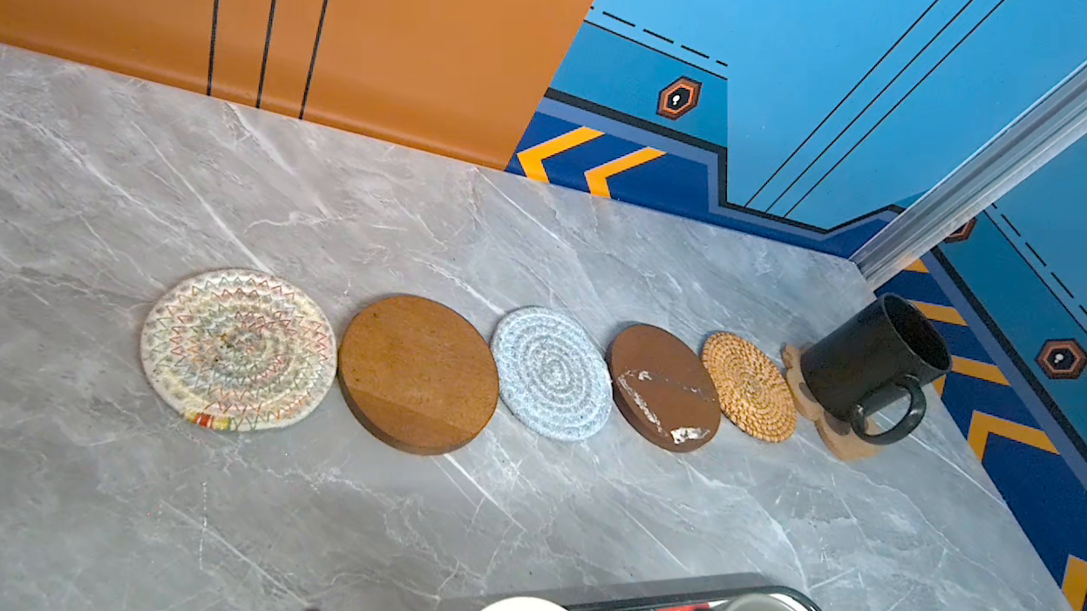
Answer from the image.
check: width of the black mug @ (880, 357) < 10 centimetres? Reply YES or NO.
NO
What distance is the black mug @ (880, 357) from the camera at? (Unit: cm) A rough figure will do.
53
